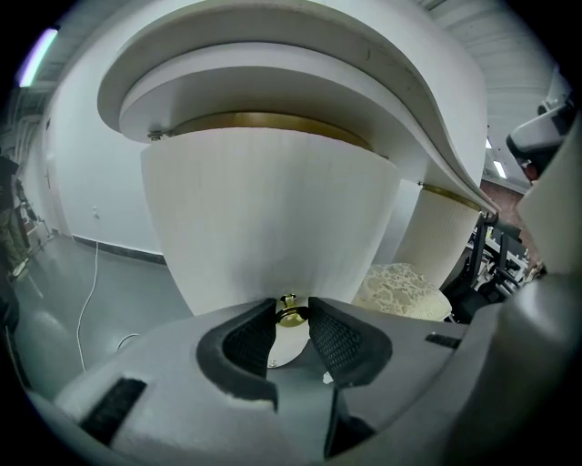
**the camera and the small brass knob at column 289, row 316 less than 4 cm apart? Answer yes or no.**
No.

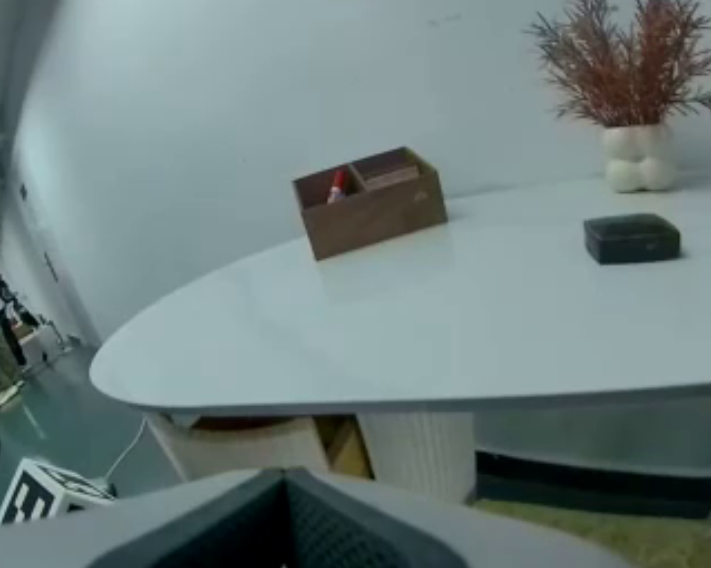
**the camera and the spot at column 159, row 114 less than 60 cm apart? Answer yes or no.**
No.

